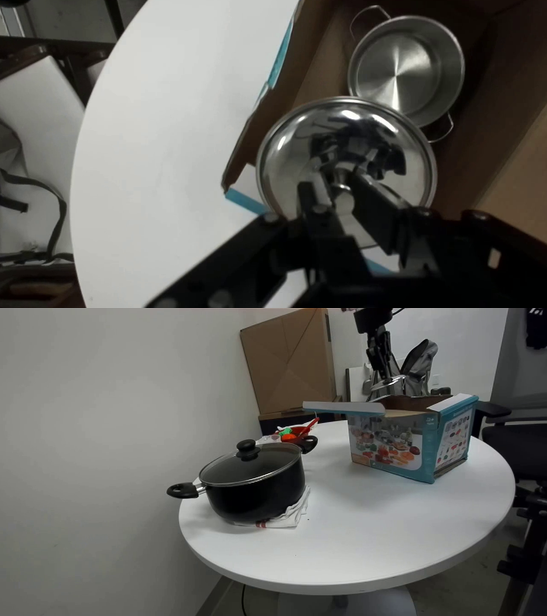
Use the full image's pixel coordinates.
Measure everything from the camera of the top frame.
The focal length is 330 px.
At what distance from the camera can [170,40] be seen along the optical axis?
41.2cm

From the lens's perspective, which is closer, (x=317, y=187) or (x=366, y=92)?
(x=317, y=187)

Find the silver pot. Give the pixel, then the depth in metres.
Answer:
(400,64), 0.304 metres

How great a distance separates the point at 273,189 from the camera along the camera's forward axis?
0.18 metres

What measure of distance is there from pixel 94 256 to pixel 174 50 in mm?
335

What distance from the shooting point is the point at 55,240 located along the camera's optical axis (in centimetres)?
71.8

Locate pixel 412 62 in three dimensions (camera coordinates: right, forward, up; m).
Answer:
(0.126, 0.302, 0.083)

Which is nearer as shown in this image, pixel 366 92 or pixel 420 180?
pixel 420 180

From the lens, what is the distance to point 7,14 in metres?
1.31

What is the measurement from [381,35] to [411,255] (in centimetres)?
24.7

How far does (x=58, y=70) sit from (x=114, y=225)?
33.1 cm

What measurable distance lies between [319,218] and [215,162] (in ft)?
1.05

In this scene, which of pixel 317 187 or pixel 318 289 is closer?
pixel 318 289

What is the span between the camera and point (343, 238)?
103 mm

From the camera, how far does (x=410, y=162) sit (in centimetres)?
16.3

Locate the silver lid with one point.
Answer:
(347, 130)

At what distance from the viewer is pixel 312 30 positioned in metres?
0.30

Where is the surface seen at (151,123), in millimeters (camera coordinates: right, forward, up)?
(-159, 441, 39)

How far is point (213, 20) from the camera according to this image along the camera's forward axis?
39.4 centimetres
